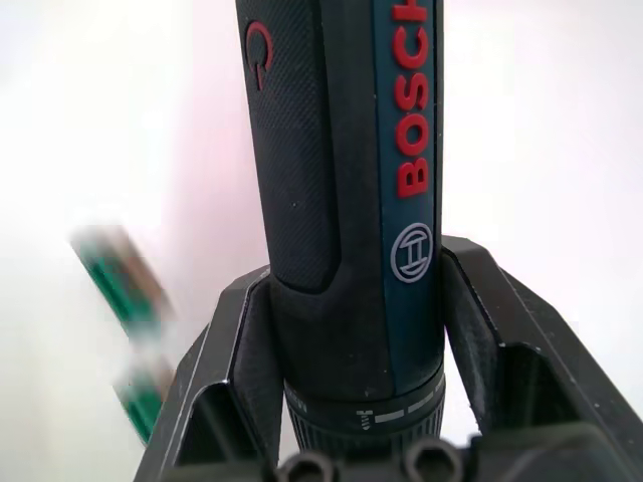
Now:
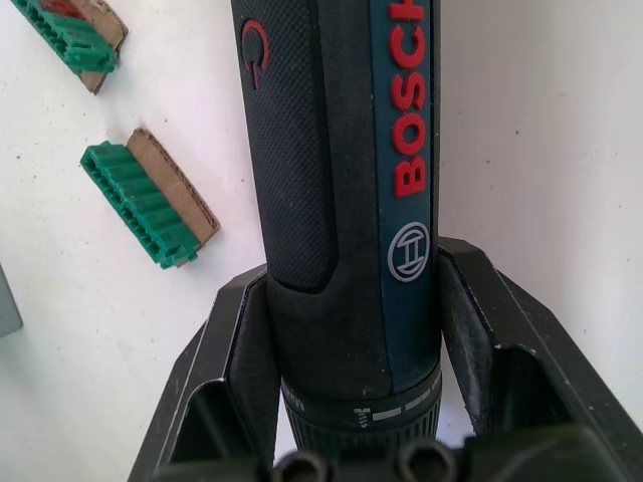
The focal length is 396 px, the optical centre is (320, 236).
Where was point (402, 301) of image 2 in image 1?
on the gripper
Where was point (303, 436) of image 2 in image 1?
on the gripper
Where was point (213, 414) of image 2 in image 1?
on the gripper
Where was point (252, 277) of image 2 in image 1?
on the gripper
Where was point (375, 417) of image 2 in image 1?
moved
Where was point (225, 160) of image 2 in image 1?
[163, 349]
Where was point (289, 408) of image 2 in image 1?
on the gripper
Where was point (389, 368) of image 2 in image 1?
on the gripper
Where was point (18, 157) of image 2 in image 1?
out of view
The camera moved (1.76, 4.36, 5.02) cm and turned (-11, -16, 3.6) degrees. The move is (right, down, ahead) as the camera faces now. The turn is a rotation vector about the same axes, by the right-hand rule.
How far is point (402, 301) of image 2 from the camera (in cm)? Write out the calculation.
Match in image 1: it moves with the camera, so can't triangulate
Depth ~ 7.4 cm
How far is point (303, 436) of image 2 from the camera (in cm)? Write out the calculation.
Match in image 1: it moves with the camera, so can't triangulate
Depth ~ 9.0 cm
